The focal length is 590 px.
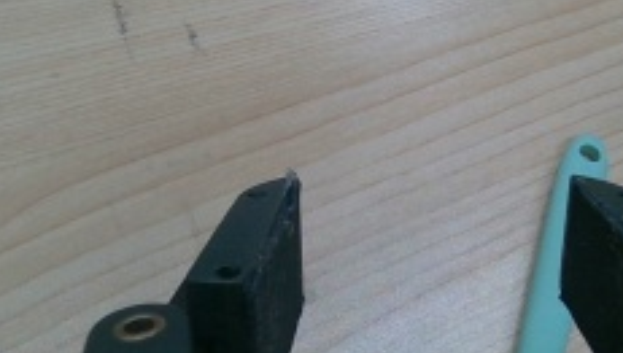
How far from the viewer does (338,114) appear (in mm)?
192

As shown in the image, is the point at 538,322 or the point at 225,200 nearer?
the point at 538,322

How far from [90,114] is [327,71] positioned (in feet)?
0.253

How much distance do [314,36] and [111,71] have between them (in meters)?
0.069

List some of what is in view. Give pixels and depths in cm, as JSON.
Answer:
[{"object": "teal-handled utensil", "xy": [540, 338], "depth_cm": 15.0}]

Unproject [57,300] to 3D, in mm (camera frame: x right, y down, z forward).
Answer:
(-65, 32, 159)

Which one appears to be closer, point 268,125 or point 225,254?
point 225,254

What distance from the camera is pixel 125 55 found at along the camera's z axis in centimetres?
20.4

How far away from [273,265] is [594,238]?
4.9 centimetres

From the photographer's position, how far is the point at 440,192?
0.580ft

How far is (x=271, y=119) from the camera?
0.626ft

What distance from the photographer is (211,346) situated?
0.074m

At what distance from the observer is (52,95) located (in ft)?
0.638

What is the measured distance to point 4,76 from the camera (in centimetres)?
19.9

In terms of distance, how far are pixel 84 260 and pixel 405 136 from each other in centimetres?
10.1

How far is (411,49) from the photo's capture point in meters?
0.208

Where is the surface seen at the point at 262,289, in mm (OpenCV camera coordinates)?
(-6, 15, 78)

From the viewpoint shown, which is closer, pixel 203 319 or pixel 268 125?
pixel 203 319
